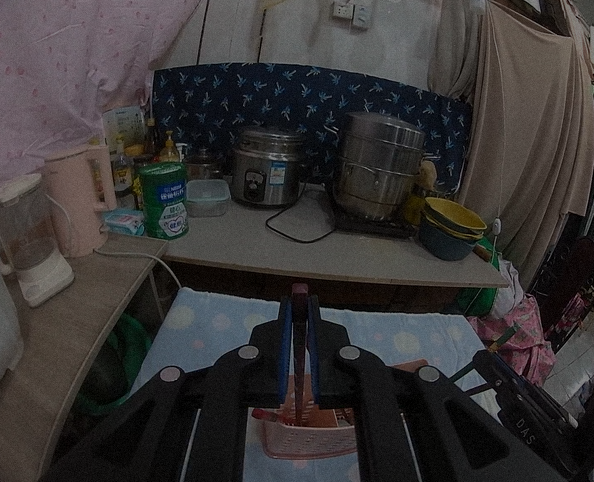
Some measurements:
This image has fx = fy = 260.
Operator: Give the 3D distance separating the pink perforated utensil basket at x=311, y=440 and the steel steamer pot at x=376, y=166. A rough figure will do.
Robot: 68 centimeters or so.
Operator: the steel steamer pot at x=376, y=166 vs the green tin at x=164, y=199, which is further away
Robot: the steel steamer pot
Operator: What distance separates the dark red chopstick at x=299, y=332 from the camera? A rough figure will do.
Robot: Estimated at 12 centimeters.
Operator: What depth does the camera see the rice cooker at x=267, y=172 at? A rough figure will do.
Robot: I'd say 78 centimeters.
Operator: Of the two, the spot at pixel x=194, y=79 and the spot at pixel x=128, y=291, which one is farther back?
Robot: My answer is the spot at pixel x=194, y=79.
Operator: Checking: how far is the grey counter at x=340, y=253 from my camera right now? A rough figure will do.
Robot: The depth is 69 centimeters.
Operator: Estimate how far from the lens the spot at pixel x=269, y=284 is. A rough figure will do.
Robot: 68 centimeters, roughly.
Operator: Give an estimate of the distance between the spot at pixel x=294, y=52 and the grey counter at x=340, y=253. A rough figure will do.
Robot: ~90 centimeters
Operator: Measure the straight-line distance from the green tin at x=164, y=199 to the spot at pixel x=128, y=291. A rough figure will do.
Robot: Roughly 25 centimeters.
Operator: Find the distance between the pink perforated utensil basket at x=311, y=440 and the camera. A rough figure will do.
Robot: Approximately 21 centimeters.
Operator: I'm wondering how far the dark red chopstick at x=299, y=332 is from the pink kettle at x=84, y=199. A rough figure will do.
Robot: I'd say 58 centimeters.
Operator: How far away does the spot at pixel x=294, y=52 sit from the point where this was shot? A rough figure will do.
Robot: The spot at pixel x=294, y=52 sits about 90 centimeters away.
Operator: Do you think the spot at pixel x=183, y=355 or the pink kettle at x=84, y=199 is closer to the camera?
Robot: The spot at pixel x=183, y=355 is closest.
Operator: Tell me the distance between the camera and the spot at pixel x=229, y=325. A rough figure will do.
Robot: About 44 centimeters.
